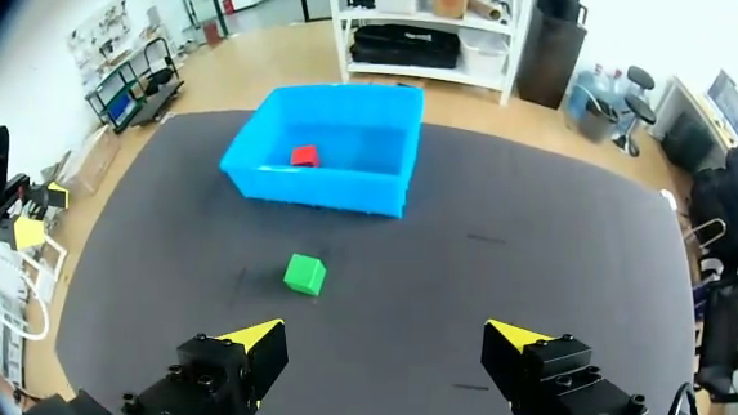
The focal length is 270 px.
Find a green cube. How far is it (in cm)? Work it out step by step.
Pixel: (307, 271)
Opposite edges: (299, 292), (311, 256)
Size in the image = √((311 − 299)² + (292 − 256)²) = 38 px
Physical size ≈ 3.7 cm
Depth = focal length × physical size / size in the image = 270 × 3.7 / 38 = 26.3 cm
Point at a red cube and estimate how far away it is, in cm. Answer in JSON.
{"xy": [303, 156], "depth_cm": 32.3}
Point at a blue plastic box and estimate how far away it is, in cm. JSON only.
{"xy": [363, 126], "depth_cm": 38.4}
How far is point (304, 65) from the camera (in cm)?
188.9
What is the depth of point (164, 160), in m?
0.389
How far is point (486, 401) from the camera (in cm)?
21.2
